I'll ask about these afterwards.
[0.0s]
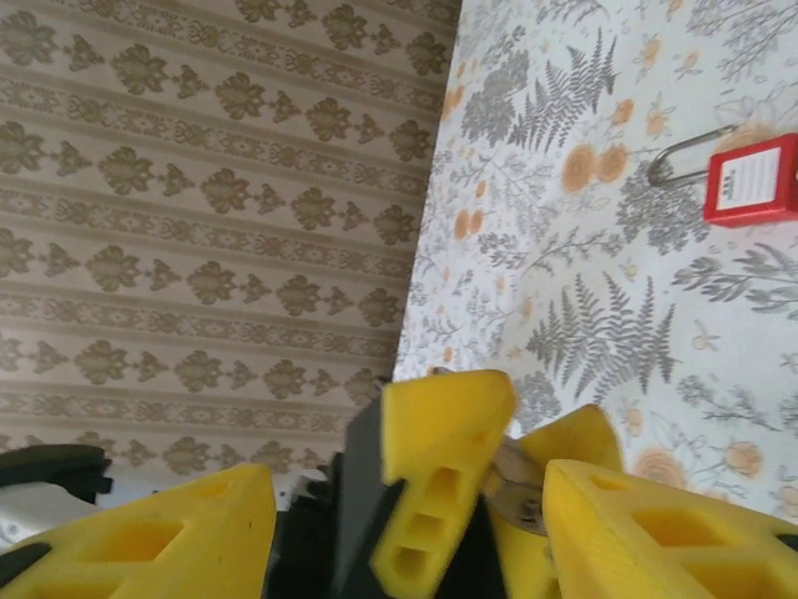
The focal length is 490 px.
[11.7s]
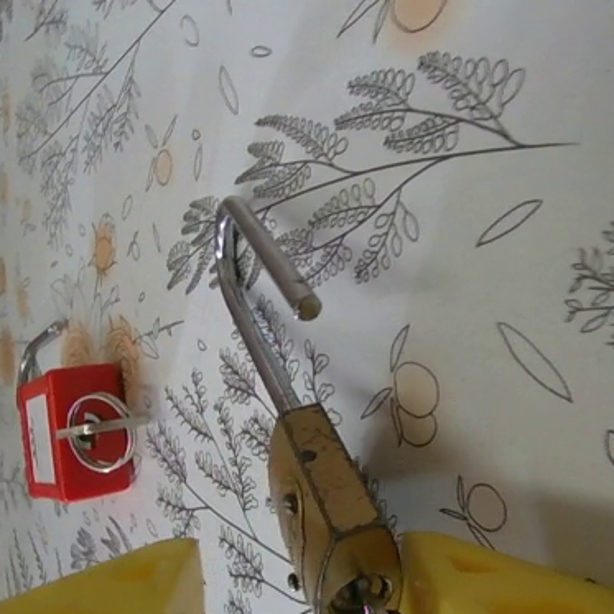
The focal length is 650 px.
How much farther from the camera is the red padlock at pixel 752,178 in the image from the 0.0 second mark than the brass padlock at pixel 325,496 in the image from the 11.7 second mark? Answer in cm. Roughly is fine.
16 cm
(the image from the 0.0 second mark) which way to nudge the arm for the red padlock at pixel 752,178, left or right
right
